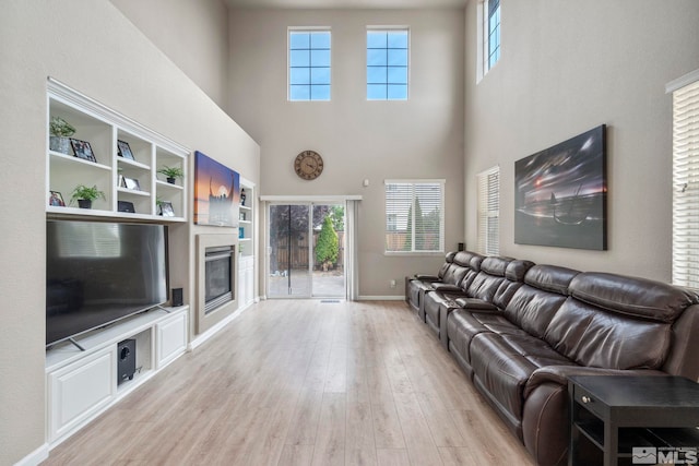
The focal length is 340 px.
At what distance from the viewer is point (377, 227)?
272 inches

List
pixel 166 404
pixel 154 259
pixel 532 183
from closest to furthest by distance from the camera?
pixel 166 404, pixel 154 259, pixel 532 183

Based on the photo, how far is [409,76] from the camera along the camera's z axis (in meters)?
6.88

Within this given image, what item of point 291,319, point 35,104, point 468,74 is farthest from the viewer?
point 468,74

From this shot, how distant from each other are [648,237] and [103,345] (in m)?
4.11

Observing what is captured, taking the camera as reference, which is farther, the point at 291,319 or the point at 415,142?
the point at 415,142

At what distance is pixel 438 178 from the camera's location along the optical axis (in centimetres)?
690

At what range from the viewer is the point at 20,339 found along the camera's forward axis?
1.93 metres

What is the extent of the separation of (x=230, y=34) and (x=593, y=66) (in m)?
6.39

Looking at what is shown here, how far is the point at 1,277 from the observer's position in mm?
1834

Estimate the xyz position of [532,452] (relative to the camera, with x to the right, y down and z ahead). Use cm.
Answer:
(106, 127, 199)

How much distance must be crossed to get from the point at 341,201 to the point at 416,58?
3205 millimetres

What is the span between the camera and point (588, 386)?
5.69 ft

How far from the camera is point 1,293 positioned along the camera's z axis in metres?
1.83

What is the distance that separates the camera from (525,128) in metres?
4.34

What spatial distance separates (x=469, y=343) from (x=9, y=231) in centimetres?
325

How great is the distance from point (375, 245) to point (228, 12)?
546 cm

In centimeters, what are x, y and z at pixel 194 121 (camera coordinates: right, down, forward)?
(-186, -134, 413)

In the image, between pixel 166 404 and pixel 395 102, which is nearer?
pixel 166 404

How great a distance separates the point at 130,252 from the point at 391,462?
8.92 feet

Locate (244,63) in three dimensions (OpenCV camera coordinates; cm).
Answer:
(-211, -339, 688)

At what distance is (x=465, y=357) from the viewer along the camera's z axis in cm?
306

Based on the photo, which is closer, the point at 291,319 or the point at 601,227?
the point at 601,227
